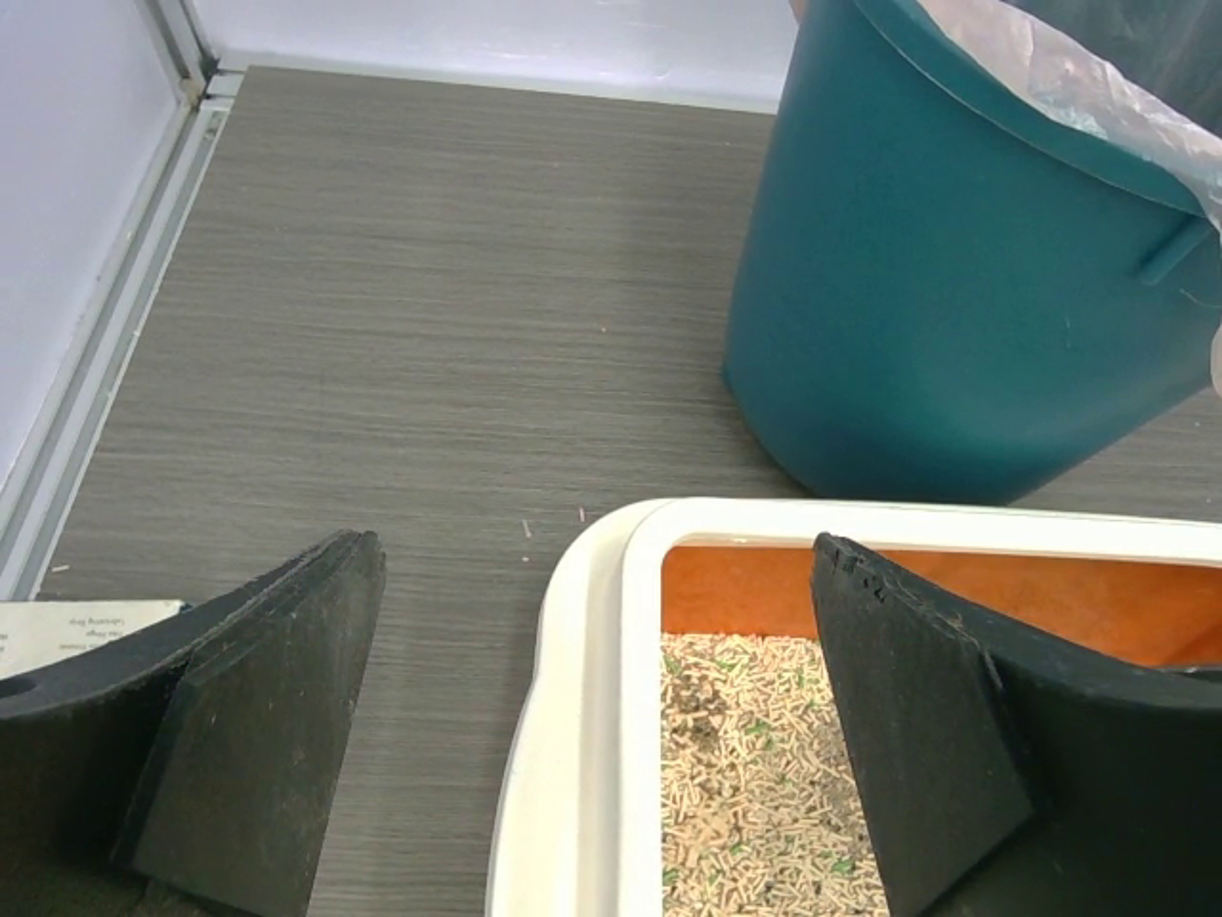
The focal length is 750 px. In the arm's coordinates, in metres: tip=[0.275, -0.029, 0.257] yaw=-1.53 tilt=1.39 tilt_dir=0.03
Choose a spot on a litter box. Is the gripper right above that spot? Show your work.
Litter box: at (600, 654)
Spot straight below the gripper: (571, 688)
Error right in the picture ≈ 0.009 m
Error up in the picture ≈ 0.009 m
Picture right, in the arm's axes = (cos(yaw), sin(yaw)) = (cos(-1.53), sin(-1.53)) = (0.041, -0.999)
Picture up, in the arm's axes = (-sin(yaw), cos(yaw)) = (0.999, 0.041)
Move = error right × picture right + error up × picture up = 0.009 × (0.041, -0.999) + 0.009 × (0.999, 0.041) = (0.009, -0.009) m
Target = tip + move = (0.275, -0.029) + (0.009, -0.009) = (0.284, -0.038) m
Length of the move = √(0.009² + (-0.009)²) = 0.013 m
Lined up (within 0.02 m)? 0.013 < 0.02, so yes
